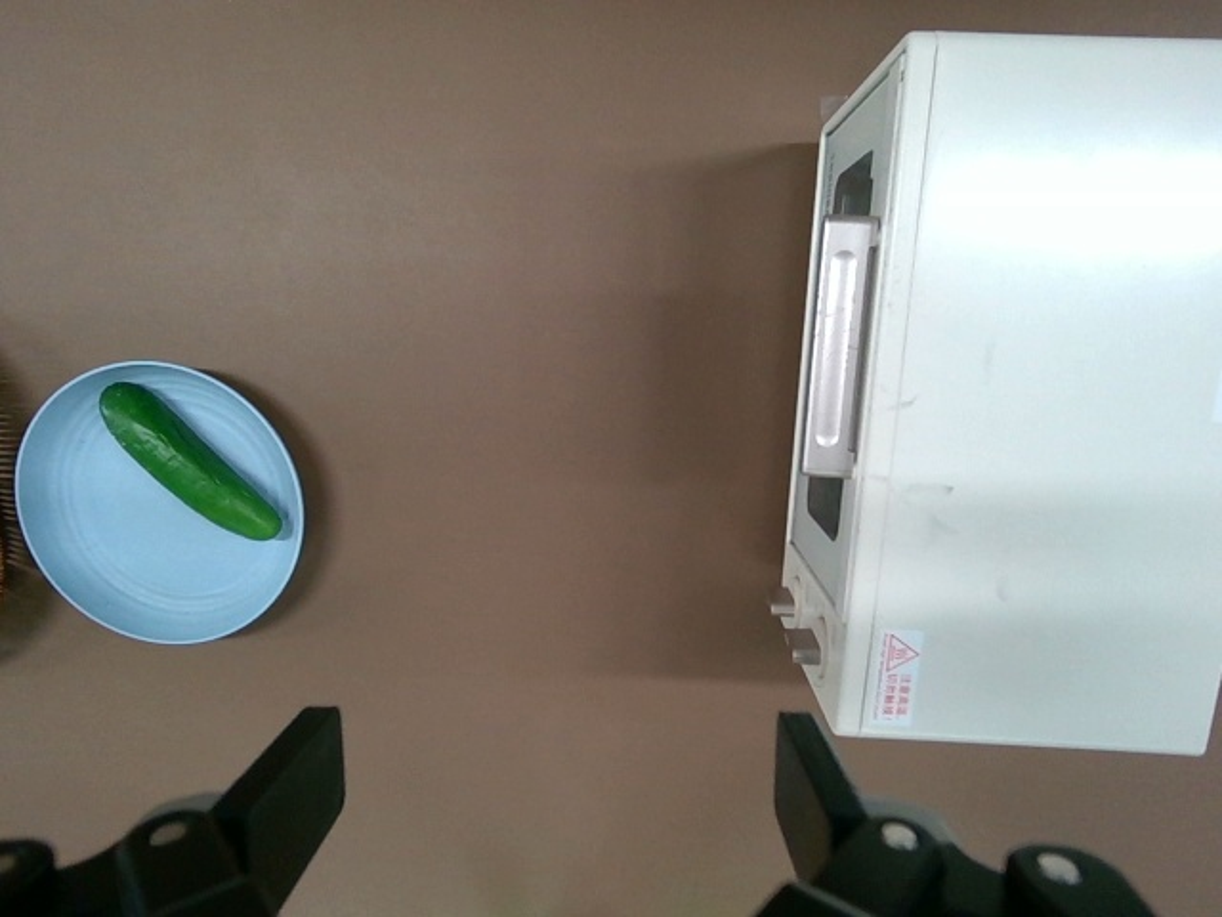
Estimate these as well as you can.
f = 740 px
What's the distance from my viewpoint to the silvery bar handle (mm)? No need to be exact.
around 368 millimeters
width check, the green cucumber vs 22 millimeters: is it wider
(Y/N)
Y
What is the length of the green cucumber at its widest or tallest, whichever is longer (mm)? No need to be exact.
around 160 millimeters
